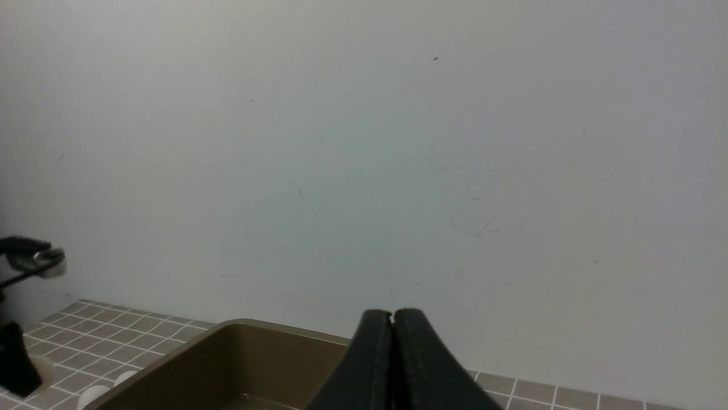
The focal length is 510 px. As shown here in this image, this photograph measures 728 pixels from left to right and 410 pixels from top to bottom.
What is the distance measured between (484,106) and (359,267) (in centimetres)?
27.4

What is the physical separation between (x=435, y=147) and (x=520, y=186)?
0.11 metres

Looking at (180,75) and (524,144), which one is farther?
(180,75)

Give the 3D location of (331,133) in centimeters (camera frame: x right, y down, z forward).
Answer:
(-5.5, -10.3, 65.5)

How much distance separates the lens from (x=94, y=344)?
2.749 feet

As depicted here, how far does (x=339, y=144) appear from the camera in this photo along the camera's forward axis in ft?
2.15

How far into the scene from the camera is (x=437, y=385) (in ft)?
0.27

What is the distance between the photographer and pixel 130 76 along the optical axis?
30.42 inches

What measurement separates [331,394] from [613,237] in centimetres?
53.7

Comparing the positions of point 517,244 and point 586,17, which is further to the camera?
point 517,244

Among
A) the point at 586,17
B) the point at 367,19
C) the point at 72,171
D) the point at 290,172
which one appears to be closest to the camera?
the point at 586,17

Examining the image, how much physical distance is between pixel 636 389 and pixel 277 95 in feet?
1.83

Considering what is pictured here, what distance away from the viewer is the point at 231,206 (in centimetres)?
76.5

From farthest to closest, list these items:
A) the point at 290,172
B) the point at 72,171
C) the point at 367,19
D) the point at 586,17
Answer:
the point at 72,171
the point at 290,172
the point at 367,19
the point at 586,17

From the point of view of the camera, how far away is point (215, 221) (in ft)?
2.58

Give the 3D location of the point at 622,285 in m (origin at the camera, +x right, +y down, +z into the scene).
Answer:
(0.268, 0.077, 0.561)

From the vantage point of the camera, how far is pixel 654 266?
0.54 m

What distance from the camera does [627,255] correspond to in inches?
21.62

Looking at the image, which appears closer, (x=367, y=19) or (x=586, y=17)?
(x=586, y=17)

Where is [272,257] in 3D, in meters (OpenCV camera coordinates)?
(-0.151, 0.064, 0.762)

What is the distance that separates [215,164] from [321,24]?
0.27 metres

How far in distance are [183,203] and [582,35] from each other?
602 millimetres

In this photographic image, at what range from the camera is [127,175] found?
0.84 m
